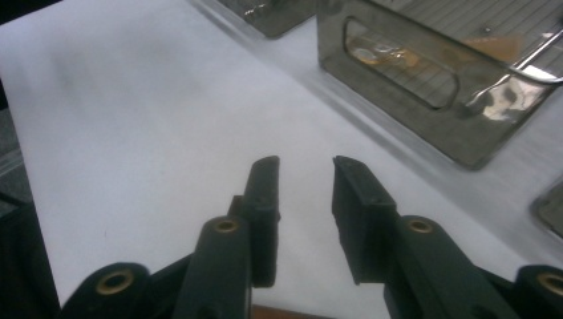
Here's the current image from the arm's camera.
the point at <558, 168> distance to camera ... 17.8 cm
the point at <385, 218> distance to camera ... 7.3 cm
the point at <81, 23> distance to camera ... 34.2 cm
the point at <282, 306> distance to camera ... 15.6 cm
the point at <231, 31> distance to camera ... 29.7 cm
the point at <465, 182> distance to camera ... 18.0 cm
